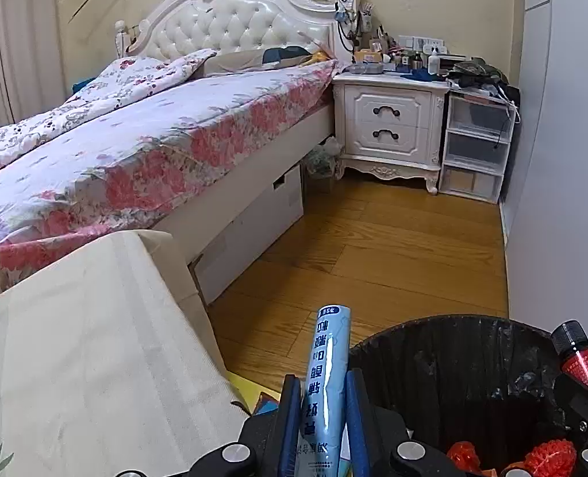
what is distance of the spot at (123, 88) to the camera
[A] 1.71 metres
[B] 1.11 metres
Answer: A
what is distance of the spot at (362, 450) to the camera
[A] 0.07 metres
[B] 0.02 metres
[C] 0.04 metres
Answer: A
what is distance of the spot at (98, 111) to the camera
[A] 1.28 metres
[B] 2.19 metres
Answer: A
what is distance of the spot at (253, 249) to the camera
[A] 0.62 metres
[B] 1.29 metres
Answer: B
what is distance of the spot at (400, 19) to the camera
[A] 0.40 metres
[B] 0.81 metres
[C] 3.29 metres
[D] 1.63 metres
Answer: D
what is distance of the spot at (310, 415) to the camera
[A] 0.10 metres
[B] 0.22 metres
Answer: A
